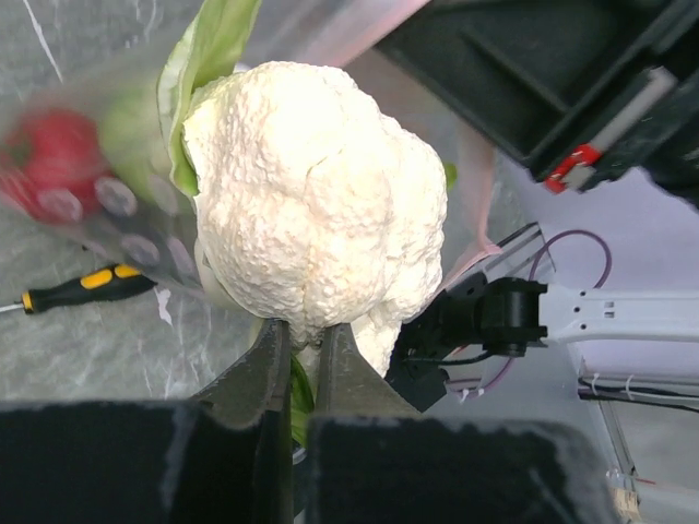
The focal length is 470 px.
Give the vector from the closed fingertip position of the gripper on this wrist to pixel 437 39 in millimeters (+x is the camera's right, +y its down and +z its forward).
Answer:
(42, -100, 24)

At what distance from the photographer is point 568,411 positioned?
79.0cm

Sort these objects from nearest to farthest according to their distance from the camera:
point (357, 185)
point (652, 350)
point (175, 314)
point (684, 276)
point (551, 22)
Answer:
point (357, 185) → point (551, 22) → point (175, 314) → point (684, 276) → point (652, 350)

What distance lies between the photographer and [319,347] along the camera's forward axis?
0.351ft

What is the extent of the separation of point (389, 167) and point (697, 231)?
70.0cm

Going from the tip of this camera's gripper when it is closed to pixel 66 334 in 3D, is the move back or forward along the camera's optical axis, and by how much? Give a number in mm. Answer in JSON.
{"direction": "forward", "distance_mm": 224}

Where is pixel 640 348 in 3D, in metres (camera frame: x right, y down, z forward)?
(0.470, 0.140, 0.767)

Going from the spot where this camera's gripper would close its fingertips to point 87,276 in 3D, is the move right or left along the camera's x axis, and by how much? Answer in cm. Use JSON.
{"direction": "left", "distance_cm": 19.9}

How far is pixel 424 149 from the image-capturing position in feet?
0.461

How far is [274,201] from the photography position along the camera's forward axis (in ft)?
0.392

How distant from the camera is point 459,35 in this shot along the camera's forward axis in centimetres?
17.1

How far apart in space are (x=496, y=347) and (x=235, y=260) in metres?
0.471

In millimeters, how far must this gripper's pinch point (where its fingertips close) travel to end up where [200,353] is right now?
322

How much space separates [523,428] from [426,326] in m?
0.580

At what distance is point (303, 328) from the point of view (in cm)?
12.2

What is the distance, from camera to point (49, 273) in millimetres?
372

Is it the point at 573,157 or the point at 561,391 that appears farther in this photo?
the point at 561,391

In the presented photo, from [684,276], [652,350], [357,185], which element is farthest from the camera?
[652,350]

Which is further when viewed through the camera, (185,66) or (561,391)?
(561,391)

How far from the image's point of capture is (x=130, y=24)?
0.440 m

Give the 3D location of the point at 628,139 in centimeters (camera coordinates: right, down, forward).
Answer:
(9.2, -4.1, 15.7)

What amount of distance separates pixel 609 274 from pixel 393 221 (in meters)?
0.753

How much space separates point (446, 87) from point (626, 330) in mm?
397

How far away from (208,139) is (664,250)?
75.1cm

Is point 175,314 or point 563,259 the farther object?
point 563,259

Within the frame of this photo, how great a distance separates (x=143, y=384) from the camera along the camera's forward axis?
403 mm

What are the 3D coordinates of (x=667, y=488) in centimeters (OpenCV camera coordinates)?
(50.2, 35.8, 74.8)
